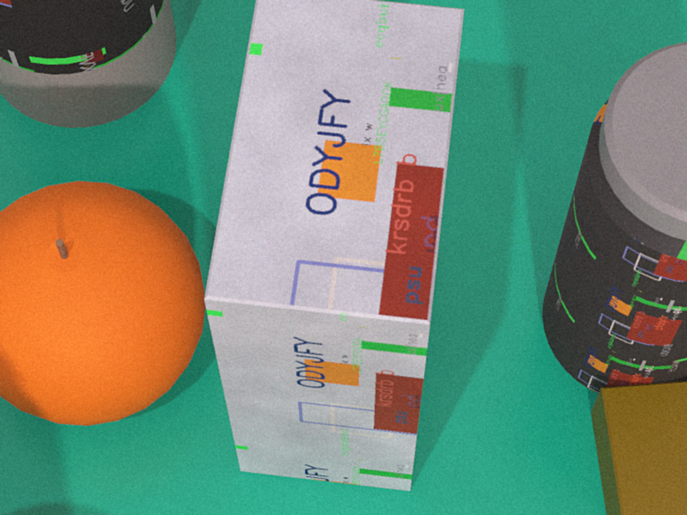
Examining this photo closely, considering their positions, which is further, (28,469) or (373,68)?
(28,469)

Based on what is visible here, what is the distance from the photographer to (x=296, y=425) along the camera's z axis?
1.672 feet

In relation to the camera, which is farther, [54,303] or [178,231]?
[178,231]

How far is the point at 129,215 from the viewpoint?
0.53 metres

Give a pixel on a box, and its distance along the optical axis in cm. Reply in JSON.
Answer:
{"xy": [333, 235], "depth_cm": 43.0}

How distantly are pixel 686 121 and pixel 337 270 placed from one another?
0.368ft

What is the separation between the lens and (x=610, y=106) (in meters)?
0.46

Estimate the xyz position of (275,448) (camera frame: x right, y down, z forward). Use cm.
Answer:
(-2.3, 6.4, 53.5)

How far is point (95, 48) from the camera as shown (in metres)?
0.58

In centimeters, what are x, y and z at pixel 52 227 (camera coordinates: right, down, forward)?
(-9.5, -1.0, 52.0)

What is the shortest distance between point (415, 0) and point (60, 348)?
0.741 feet

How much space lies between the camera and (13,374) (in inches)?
20.43

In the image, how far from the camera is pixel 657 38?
2.097ft

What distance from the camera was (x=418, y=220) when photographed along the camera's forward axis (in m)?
0.43

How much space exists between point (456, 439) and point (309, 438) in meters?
0.07

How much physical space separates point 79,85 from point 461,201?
151mm

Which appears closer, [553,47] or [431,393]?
[431,393]

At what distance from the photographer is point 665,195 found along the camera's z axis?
0.45 metres
